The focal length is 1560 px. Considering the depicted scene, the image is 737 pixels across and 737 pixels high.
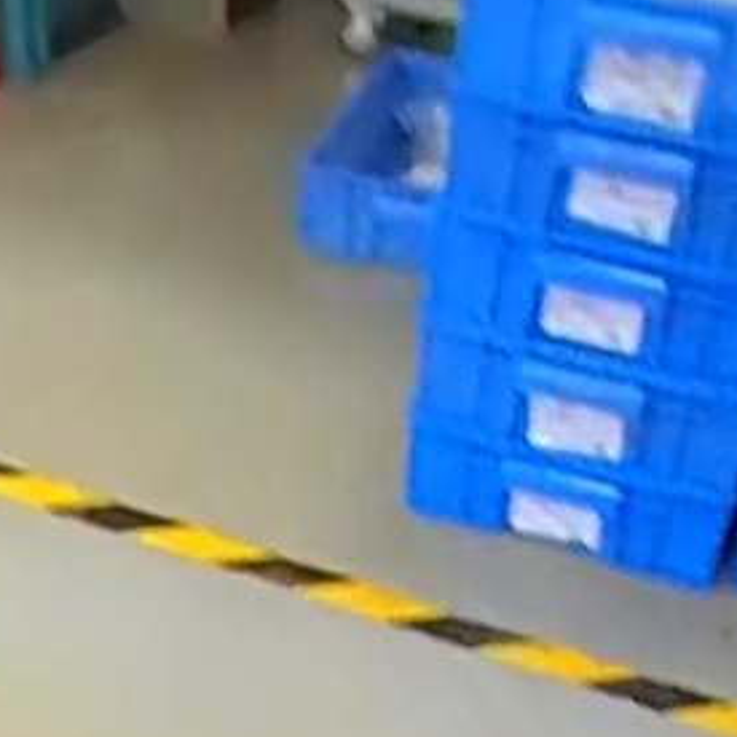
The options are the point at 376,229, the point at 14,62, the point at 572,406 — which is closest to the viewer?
the point at 572,406

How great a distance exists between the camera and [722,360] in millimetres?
1208

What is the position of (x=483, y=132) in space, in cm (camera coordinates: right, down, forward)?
(8.7, -17.6, 118.3)

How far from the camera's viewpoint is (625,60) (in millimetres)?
1108

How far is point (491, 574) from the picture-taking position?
53.68 inches

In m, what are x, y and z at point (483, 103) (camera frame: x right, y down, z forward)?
(0.085, -0.195, 1.166)

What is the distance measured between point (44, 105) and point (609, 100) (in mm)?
1174

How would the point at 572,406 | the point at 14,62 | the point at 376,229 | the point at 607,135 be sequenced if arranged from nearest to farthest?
the point at 607,135, the point at 572,406, the point at 376,229, the point at 14,62

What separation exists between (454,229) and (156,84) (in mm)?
1119

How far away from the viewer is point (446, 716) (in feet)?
4.048

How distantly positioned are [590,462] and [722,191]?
0.921 feet

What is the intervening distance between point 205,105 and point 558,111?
118.6cm

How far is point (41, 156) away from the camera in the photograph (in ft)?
7.135

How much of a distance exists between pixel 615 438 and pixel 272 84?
1067 mm

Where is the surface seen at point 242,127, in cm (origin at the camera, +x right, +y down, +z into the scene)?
(-17.6, -33.7, 221.4)

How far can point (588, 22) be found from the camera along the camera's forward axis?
1.090 meters

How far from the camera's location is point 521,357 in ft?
4.164

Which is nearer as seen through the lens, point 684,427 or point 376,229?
point 684,427

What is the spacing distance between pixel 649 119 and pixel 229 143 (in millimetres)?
1182

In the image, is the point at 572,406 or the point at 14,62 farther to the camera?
the point at 14,62

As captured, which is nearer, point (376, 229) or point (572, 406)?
point (572, 406)

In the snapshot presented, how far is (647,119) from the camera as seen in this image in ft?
3.679

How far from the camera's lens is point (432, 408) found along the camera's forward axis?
4.448 ft
